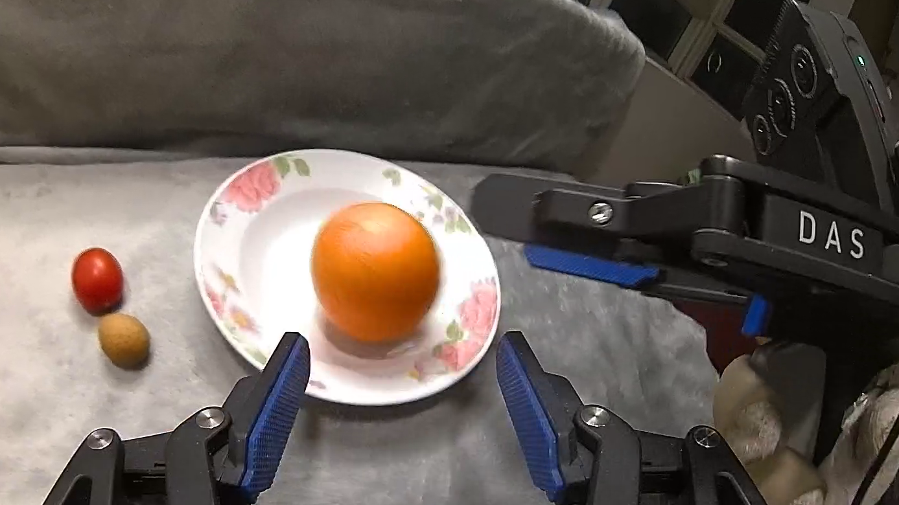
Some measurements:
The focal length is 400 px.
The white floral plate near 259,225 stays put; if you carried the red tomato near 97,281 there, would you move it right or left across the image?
right
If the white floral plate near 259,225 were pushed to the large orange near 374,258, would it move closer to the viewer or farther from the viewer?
closer
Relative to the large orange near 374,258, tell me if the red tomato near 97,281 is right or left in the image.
left
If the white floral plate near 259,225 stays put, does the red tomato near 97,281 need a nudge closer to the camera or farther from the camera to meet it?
farther
